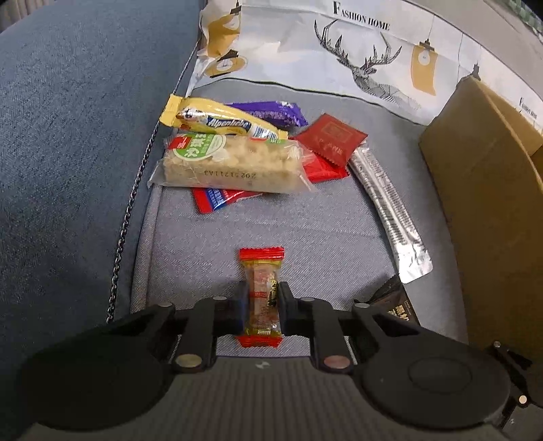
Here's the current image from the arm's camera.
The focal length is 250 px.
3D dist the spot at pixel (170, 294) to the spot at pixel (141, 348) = 11.2 centimetres.
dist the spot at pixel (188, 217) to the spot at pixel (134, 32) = 15.6 centimetres.
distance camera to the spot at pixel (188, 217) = 19.8 centimetres.
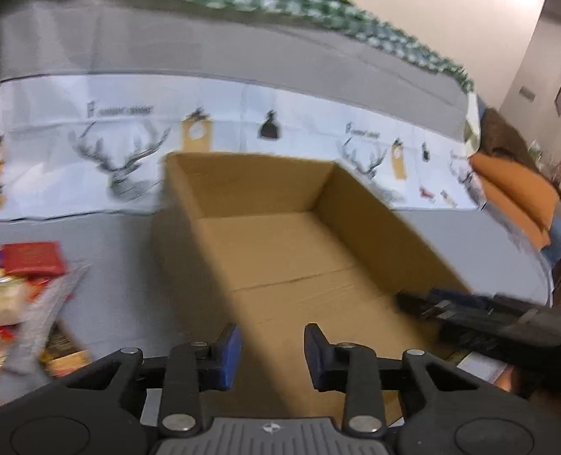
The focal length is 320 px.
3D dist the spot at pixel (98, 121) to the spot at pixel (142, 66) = 12.9 centimetres.
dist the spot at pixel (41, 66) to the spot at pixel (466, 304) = 67.7 centimetres.
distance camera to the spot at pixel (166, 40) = 48.6 centimetres.
